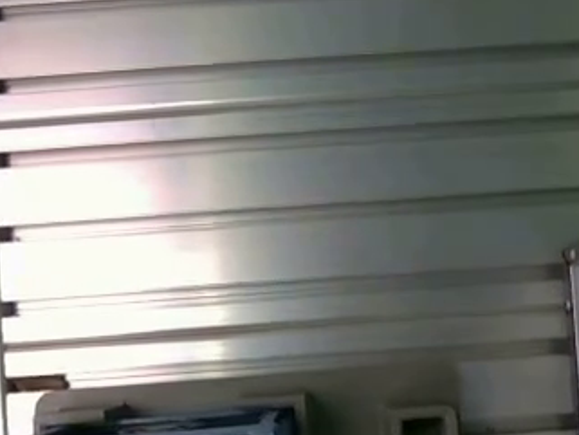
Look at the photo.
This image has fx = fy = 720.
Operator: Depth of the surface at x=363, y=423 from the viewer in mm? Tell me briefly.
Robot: Around 357 mm.
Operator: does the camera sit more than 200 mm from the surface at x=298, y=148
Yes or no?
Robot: Yes.
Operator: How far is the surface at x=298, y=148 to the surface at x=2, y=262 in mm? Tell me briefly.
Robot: Looks like 168 mm.
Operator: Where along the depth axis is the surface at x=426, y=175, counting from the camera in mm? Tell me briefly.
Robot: Depth: 384 mm.
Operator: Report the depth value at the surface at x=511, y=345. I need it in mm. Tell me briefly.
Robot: About 366 mm.
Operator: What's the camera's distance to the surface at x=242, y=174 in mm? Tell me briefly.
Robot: Maybe 388 mm.
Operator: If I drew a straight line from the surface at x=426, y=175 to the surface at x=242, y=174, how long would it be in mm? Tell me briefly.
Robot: About 98 mm, straight-line.
